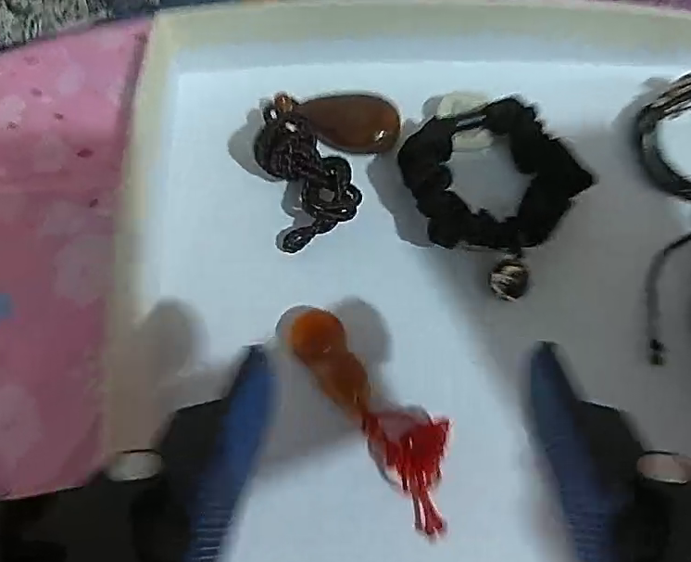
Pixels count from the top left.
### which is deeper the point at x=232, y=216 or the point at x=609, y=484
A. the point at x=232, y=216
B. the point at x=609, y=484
A. the point at x=232, y=216

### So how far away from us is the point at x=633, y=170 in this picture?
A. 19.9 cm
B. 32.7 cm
A. 19.9 cm

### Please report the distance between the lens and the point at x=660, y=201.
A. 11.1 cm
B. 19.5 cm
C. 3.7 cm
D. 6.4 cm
B. 19.5 cm

